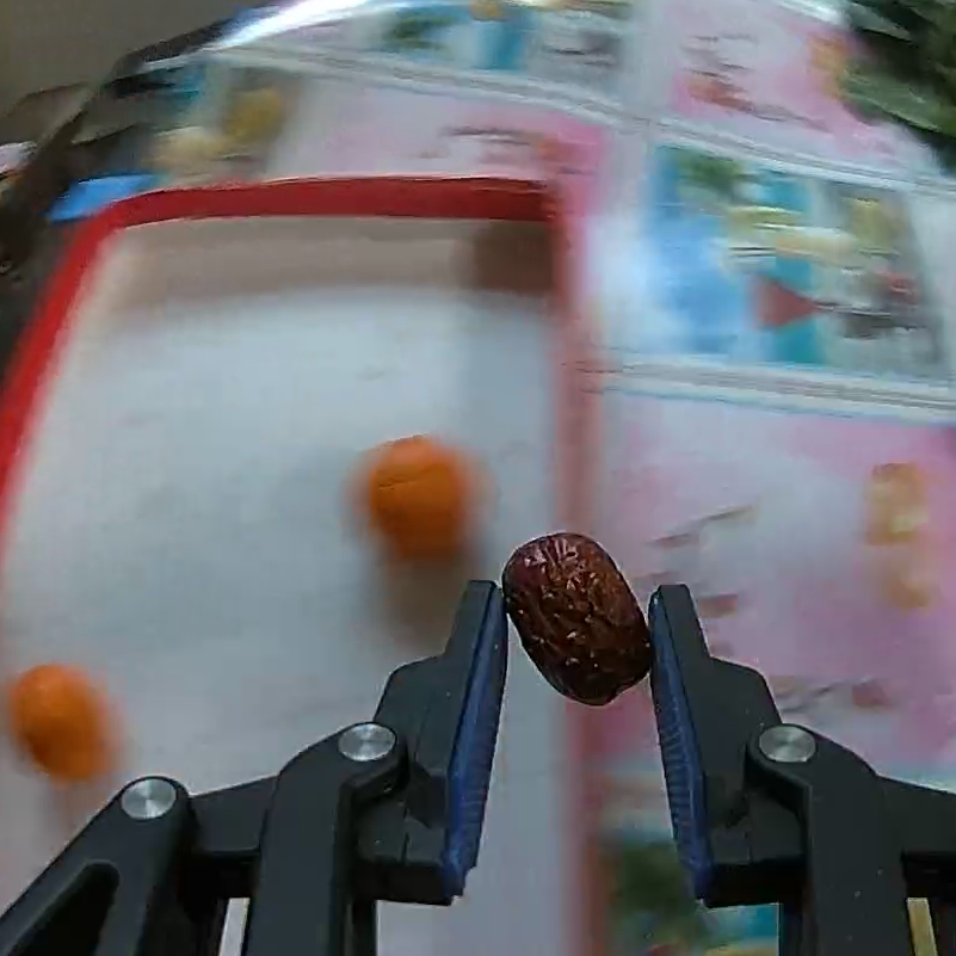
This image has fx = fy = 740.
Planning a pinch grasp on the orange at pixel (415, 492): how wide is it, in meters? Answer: 0.029 m.
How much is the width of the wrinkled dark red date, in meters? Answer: 0.019 m.
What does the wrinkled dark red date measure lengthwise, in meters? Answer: 0.028 m.
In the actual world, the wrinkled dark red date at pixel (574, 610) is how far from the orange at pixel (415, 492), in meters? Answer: 0.087 m.
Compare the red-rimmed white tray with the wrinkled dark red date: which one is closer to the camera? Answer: The wrinkled dark red date.
